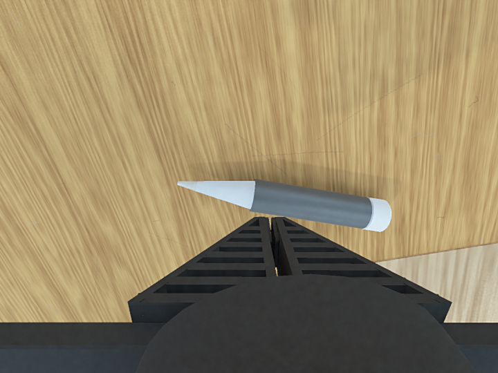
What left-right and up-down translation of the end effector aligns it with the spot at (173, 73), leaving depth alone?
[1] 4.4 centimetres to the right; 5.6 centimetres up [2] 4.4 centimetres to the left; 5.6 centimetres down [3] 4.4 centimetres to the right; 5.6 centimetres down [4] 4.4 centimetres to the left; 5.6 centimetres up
4

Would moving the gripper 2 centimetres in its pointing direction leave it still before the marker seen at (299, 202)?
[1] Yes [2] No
1

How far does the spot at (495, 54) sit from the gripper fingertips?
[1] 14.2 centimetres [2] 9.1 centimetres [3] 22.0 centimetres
1

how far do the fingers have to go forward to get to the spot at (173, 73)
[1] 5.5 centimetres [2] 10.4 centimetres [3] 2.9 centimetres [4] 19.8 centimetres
1

